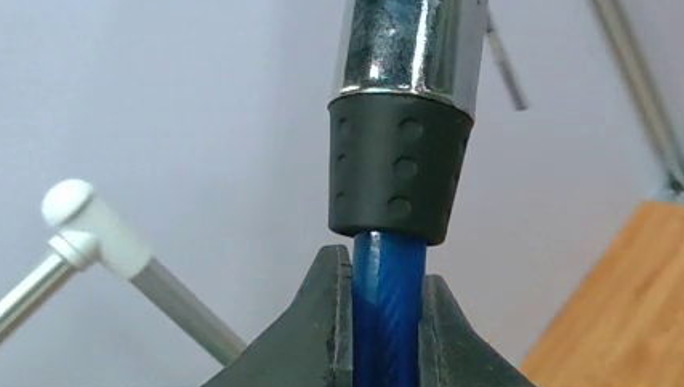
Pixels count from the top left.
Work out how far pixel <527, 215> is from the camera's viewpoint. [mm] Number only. 865
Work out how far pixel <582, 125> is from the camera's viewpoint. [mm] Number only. 899
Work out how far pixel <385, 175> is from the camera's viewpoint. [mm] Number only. 107
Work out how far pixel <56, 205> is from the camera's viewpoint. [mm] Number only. 389
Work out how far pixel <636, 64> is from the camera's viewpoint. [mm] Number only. 902
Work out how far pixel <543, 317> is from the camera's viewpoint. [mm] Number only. 901
